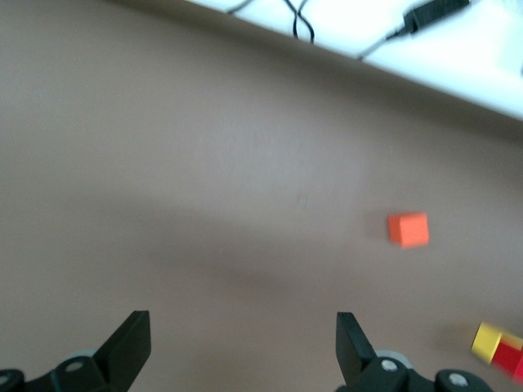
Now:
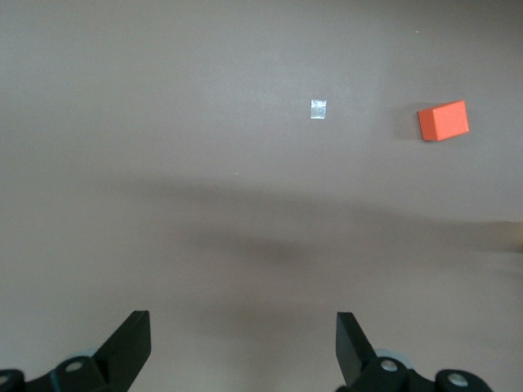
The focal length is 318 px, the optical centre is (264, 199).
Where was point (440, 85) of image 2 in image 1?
[408, 196]
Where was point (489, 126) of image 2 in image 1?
[446, 238]
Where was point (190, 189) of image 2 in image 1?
[173, 255]
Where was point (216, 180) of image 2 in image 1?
[198, 250]
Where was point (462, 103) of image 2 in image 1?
[424, 215]
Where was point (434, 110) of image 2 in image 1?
[401, 217]
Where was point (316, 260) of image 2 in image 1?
[281, 339]
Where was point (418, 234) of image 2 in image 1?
[378, 326]
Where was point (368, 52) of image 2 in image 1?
[350, 160]
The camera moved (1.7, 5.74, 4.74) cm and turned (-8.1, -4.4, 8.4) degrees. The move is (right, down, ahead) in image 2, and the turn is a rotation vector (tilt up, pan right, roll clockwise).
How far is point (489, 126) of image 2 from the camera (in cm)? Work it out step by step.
Same point in image 1: (446, 238)
Lens distortion: small
Without the rotation = (446, 238) rotated by (8.1, 4.4, -8.4) degrees = (480, 164)
Shift in y = 164 - 126 = 38 px
Pixels from centre = 164 - 199 = -35 px
Depth = (focal length * move down - pixels from centre * move ahead) / shift = (318 * 5.74 - (-35) * 4.74) / 38 = (1825.32 - (-165.9)) / 38 = 1991.22 / 38 = 52.4 cm
